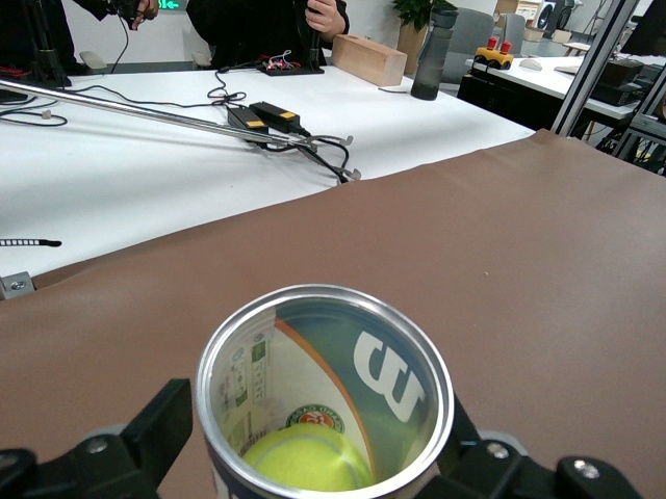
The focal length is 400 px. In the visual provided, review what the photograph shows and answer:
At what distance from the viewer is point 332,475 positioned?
16.3cm

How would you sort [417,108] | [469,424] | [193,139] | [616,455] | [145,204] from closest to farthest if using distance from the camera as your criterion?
1. [469,424]
2. [616,455]
3. [145,204]
4. [193,139]
5. [417,108]

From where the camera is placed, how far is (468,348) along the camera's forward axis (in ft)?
1.363

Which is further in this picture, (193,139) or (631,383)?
(193,139)

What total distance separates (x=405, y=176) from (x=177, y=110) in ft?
1.583

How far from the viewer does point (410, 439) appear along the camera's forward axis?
0.147 m

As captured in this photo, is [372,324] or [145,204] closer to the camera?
[372,324]

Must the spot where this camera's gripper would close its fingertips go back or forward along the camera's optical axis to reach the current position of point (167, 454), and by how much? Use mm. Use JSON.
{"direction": "back", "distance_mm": 35}

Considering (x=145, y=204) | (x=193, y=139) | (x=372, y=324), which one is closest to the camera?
(x=372, y=324)

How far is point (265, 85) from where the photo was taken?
103.1cm

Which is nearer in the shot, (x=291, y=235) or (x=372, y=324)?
(x=372, y=324)

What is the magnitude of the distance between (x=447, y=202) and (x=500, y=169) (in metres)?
0.220

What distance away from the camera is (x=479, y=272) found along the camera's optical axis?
0.523 meters

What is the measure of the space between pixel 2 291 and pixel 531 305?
55.9 cm

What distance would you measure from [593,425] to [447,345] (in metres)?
0.144

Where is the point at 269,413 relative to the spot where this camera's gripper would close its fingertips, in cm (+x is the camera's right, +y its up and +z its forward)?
(-1.8, -0.6, 0.8)

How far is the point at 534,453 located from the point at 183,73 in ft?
3.539

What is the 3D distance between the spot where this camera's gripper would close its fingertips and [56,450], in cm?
23.0

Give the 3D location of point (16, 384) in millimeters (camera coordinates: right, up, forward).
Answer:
(-249, -102, 312)

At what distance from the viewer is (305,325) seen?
0.164 metres

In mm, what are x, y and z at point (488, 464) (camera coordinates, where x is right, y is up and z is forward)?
(38, -53, 100)

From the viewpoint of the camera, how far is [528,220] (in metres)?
0.655

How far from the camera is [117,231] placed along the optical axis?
489mm

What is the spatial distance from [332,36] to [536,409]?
122.8 centimetres

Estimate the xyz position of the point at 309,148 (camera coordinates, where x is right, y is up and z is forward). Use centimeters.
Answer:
(-4.6, 18.1, 69.1)

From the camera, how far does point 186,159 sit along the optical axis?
661 mm

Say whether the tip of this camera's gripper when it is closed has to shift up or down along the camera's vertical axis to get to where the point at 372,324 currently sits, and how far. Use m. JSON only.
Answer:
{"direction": "up", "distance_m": 0.035}
